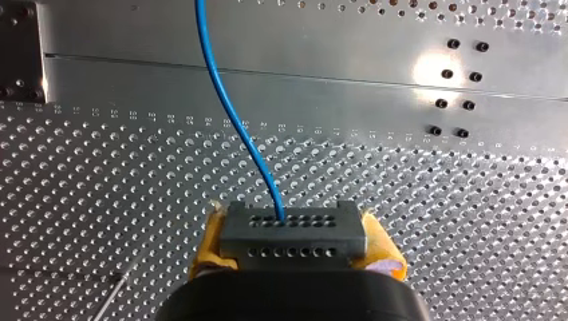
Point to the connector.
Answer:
(292,224)

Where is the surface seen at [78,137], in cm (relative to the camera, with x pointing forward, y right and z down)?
(44.1, -22.6, -3.8)

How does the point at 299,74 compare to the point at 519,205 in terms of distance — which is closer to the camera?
the point at 299,74

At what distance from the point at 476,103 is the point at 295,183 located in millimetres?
213

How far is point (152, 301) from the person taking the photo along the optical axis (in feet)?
1.661

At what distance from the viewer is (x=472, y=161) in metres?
0.453

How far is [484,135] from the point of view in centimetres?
44.4

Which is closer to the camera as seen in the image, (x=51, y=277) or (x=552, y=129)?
(x=552, y=129)

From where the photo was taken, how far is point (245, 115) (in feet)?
1.427

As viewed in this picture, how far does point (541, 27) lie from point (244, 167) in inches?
13.40

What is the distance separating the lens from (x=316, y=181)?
0.459m

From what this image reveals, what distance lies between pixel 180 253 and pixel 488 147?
374 millimetres

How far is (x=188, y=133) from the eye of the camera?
0.440 meters

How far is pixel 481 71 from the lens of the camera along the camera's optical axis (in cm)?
42.2

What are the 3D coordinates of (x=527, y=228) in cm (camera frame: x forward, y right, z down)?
(47.9, 28.6, 6.7)

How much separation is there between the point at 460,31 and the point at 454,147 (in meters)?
0.122

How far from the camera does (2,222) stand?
0.471 m

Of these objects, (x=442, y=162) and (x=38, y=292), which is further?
(x=38, y=292)
